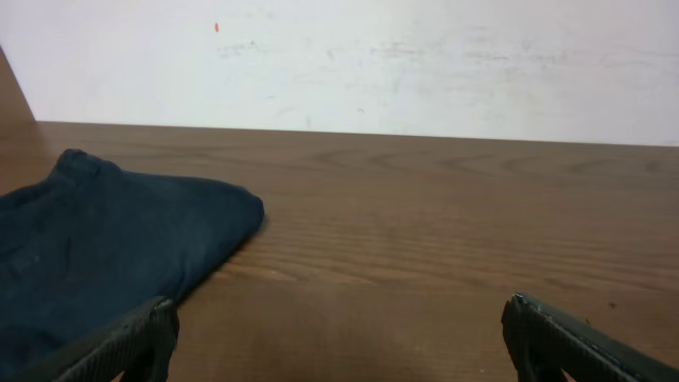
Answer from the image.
Compute the lateral displacement of the black garment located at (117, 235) from the center of the fingertips. I need it in cm. Return JSON. Use signs: + is right. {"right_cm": -19.9}
Along the line the hand is pointing, how far ahead of the fingertips does the black garment lie (cm)? Return JSON. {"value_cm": 18.3}
